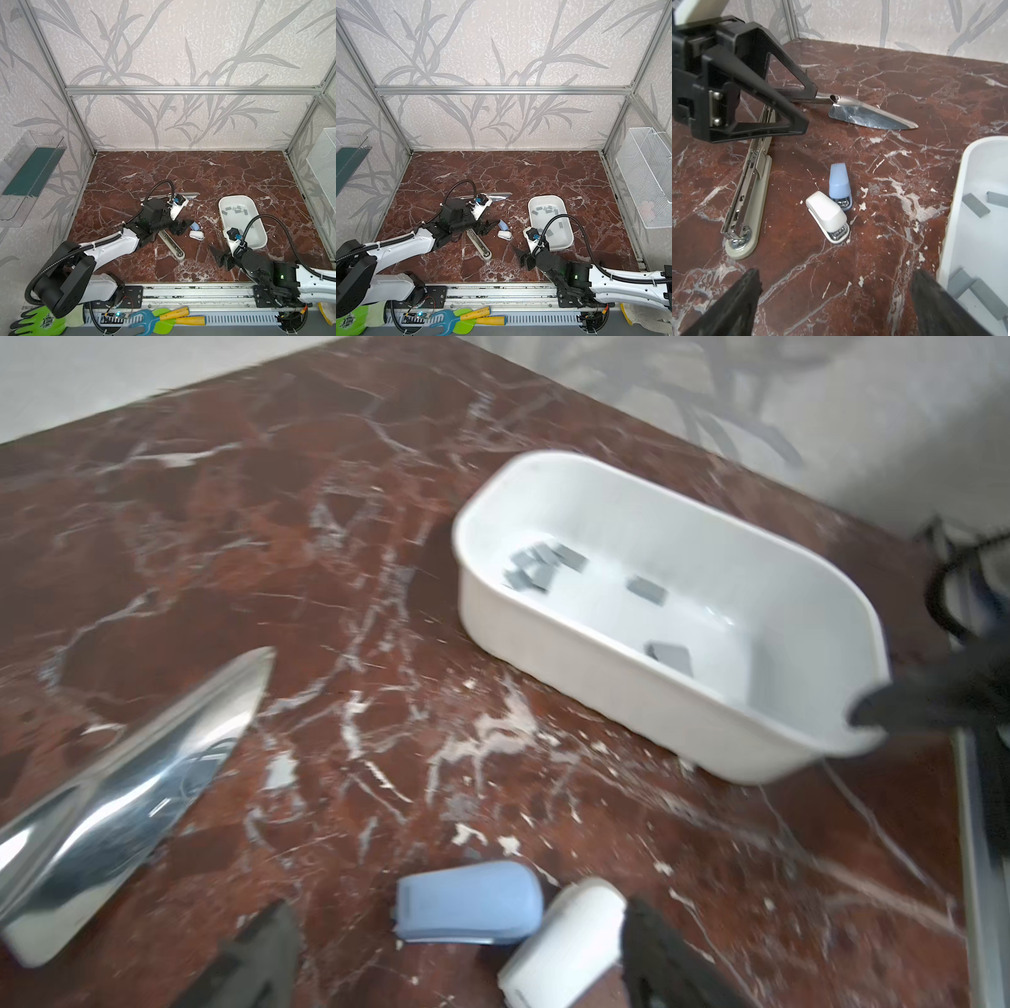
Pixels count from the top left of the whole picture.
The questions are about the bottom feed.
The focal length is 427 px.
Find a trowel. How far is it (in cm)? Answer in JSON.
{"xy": [127, 781], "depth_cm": 19.6}
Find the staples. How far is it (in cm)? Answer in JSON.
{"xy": [536, 566], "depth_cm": 33.4}
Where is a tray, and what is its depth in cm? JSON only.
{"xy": [662, 688], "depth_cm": 22.0}
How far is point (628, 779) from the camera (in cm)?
24.8
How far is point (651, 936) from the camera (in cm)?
7.9
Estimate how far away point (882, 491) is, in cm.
49.9
